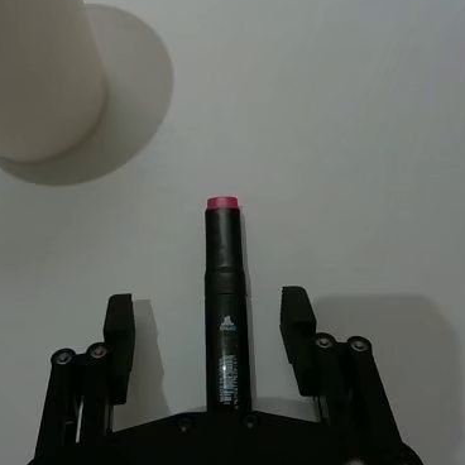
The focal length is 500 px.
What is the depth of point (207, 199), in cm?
21.2
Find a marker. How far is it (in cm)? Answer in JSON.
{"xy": [223, 245], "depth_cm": 19.2}
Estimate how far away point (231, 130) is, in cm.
22.1
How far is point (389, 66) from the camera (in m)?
0.224
